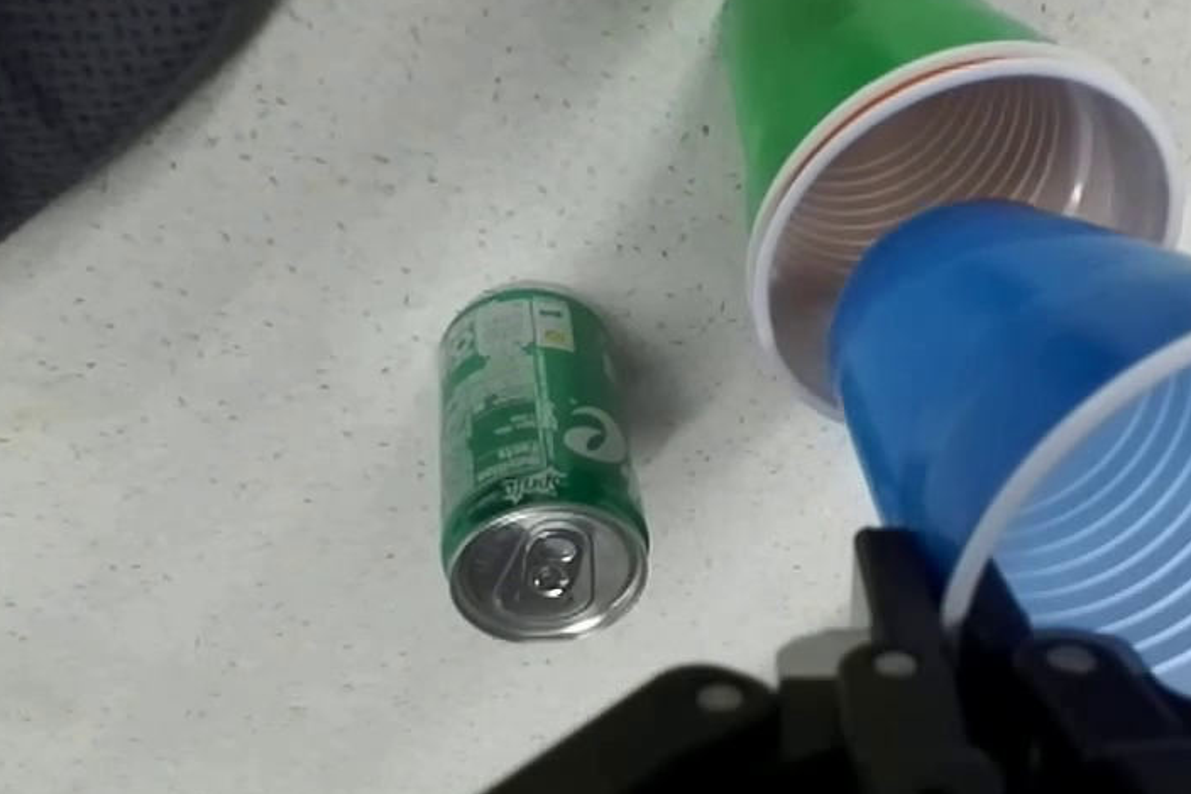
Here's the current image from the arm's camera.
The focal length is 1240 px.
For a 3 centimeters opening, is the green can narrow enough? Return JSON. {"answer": false}
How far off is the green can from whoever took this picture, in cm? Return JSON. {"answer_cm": 35.2}
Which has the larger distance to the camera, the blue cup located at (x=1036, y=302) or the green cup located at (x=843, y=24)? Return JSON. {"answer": "green cup"}
